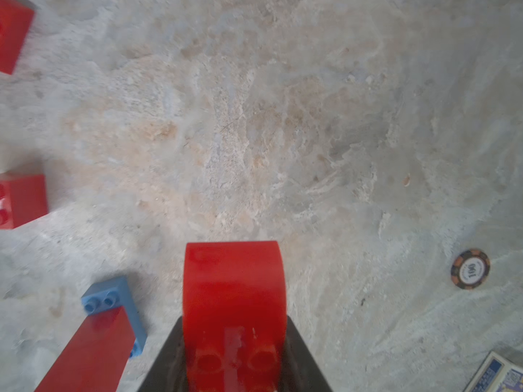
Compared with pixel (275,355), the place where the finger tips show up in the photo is higher.
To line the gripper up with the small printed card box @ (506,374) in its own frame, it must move 19.4 centimeters down.
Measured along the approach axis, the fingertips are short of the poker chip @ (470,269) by 12.9 centimeters.
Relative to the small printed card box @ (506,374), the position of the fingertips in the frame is higher.
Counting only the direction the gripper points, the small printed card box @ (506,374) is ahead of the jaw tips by 8.8 centimeters.
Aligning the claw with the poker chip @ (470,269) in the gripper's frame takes 24.4 centimeters to the right and 9.6 centimeters down.
